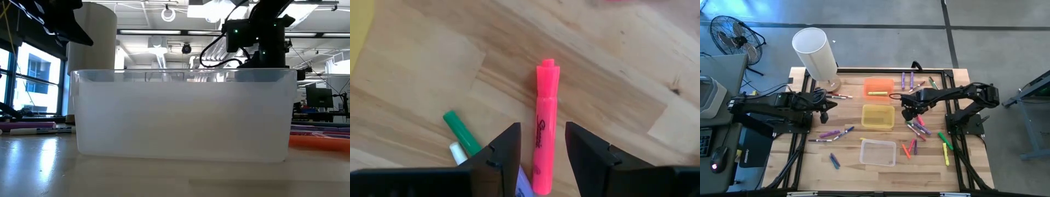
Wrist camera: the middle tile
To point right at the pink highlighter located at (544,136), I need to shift 0.4cm to the right and 2.6cm down.
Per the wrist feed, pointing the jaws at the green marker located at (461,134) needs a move down.
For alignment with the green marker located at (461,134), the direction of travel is left.
